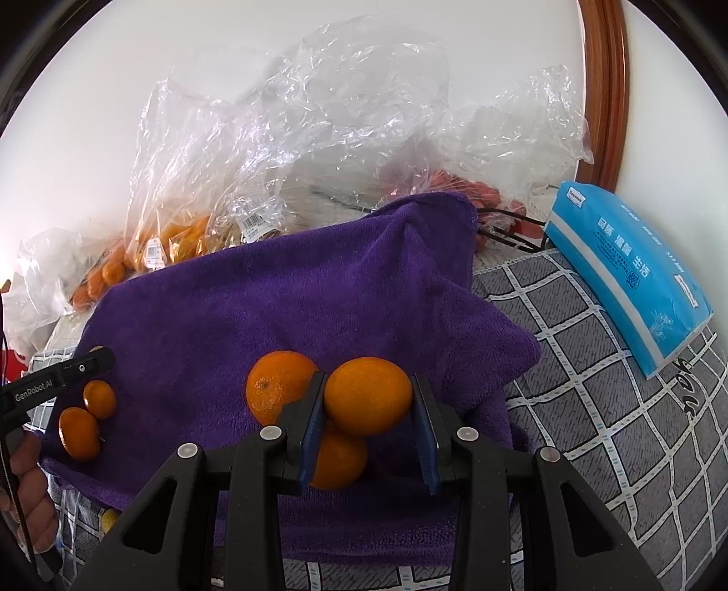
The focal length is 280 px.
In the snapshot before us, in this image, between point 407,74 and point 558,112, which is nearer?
point 407,74

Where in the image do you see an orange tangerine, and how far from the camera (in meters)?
(367, 397), 0.096 meters

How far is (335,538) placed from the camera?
74mm

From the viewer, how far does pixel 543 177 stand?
26.9cm

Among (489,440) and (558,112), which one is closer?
(489,440)

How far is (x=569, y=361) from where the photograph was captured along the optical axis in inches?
5.42

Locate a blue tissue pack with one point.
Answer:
[628,277]

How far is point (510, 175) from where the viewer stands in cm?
25.5

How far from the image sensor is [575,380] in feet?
0.42

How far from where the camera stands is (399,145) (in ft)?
0.62

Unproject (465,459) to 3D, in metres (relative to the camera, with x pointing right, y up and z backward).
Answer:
(0.028, -0.043, -0.069)

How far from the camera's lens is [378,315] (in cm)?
18.3

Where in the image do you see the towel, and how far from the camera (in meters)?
(273,309), 0.198 meters

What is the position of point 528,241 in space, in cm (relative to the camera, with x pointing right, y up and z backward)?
(14.6, 6.3, -22.0)

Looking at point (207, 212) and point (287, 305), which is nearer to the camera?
point (287, 305)

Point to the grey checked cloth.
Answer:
[614,432]

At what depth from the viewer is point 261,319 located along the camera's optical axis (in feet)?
0.63

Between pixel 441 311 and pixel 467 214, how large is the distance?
110mm

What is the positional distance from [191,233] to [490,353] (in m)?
0.31

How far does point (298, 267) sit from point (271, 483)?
0.18 meters

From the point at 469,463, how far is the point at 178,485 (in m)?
0.08
